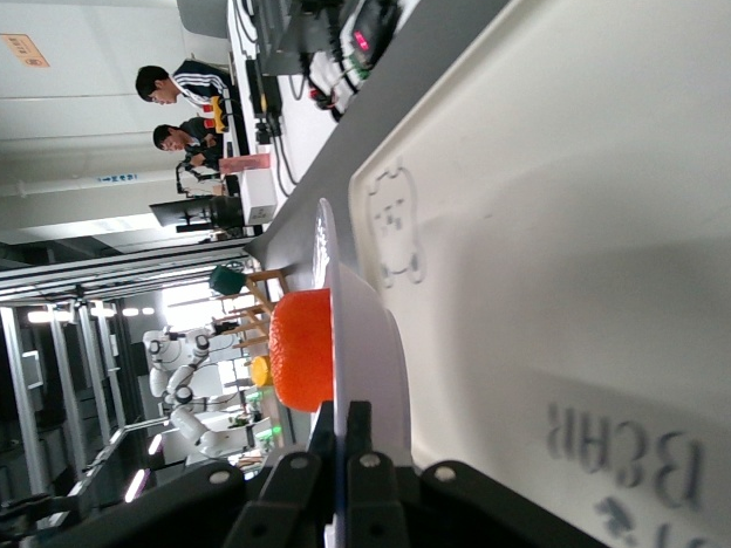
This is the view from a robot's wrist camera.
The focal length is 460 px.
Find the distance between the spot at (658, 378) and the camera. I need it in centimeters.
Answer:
16.6 cm
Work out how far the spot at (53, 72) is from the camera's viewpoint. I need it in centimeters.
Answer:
338.0 cm
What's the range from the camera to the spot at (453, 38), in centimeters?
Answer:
26.1 cm
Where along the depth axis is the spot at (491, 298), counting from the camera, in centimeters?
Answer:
26.1 cm
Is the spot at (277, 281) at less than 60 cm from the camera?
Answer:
no
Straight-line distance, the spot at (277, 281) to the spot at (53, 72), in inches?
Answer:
136.2 in
